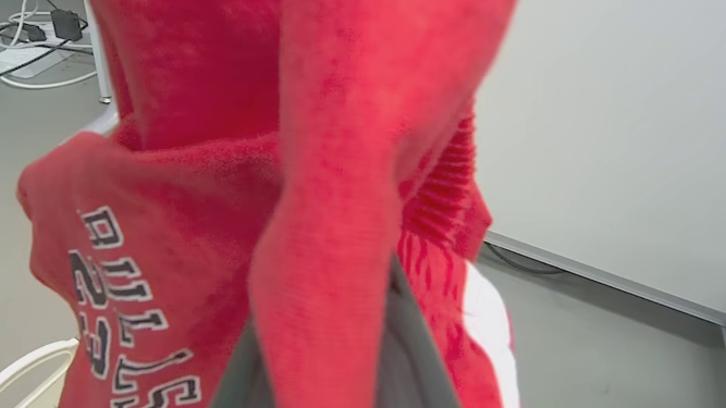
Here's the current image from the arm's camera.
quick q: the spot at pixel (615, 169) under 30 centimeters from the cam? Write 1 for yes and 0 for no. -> 0
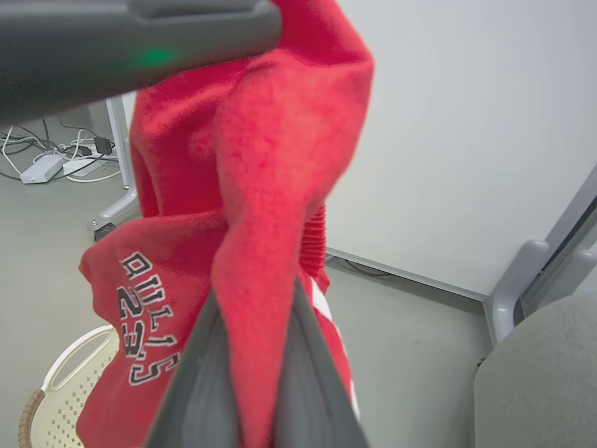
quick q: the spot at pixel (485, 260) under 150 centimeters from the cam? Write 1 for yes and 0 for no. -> 1
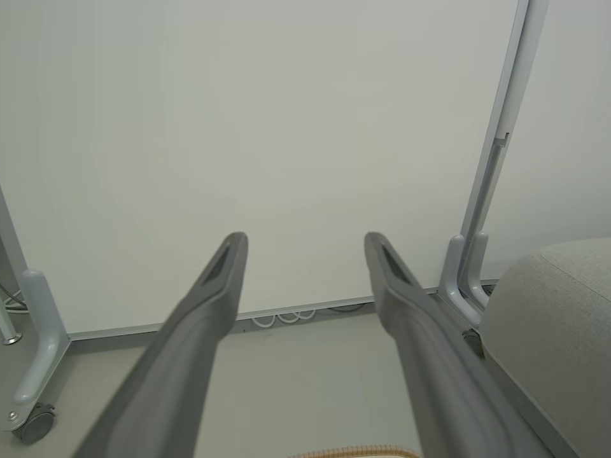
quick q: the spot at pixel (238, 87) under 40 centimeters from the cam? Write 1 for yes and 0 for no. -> 0
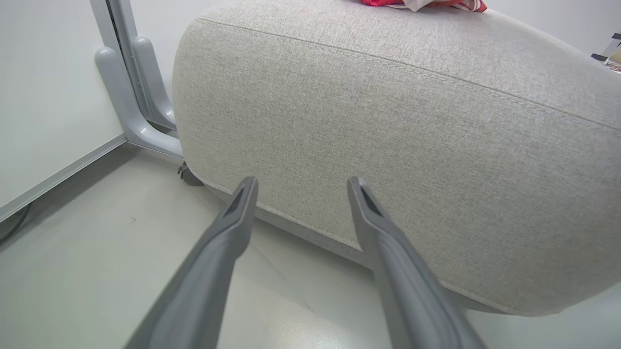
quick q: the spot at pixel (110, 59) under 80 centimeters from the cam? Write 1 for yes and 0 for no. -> 1
